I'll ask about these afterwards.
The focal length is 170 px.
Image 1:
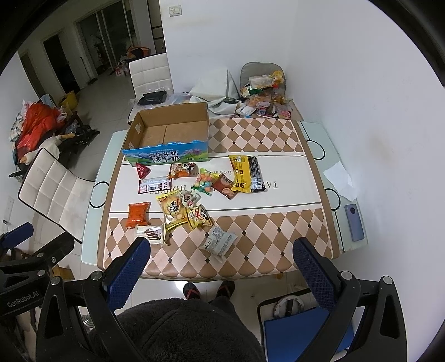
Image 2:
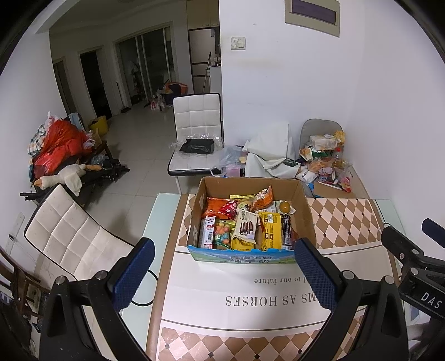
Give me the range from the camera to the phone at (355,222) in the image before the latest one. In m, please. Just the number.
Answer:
0.507
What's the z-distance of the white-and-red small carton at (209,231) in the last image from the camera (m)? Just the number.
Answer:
0.485
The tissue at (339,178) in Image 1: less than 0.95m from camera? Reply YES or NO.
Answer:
YES
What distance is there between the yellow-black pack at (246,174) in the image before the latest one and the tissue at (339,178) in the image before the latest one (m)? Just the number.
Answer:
0.423
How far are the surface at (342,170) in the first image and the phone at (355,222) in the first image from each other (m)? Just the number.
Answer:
0.246
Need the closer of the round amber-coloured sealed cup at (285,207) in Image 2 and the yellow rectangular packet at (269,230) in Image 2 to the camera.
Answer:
yellow rectangular packet
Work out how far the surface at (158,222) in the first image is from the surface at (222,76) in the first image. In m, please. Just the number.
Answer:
1.191
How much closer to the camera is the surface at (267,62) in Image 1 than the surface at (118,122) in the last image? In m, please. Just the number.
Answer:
1.985
